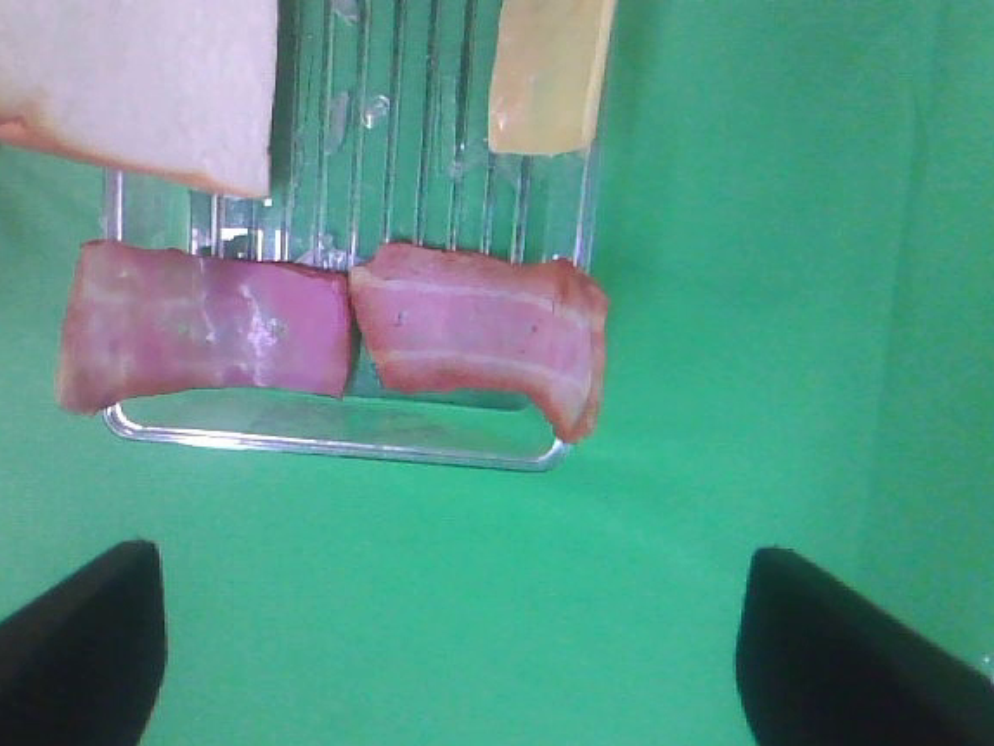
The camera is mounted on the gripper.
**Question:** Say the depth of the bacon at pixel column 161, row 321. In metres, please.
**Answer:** 0.256

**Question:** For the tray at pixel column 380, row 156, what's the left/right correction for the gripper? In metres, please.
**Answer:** 0.021 left

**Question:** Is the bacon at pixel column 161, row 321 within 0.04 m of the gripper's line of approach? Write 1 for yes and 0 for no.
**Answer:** 0

